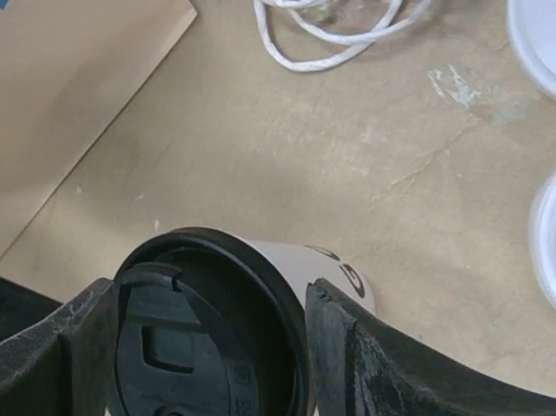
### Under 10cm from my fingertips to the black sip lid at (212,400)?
Yes.

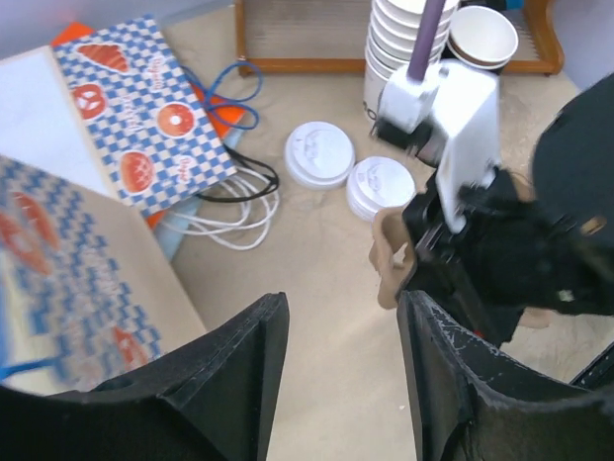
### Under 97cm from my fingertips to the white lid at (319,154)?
Yes.

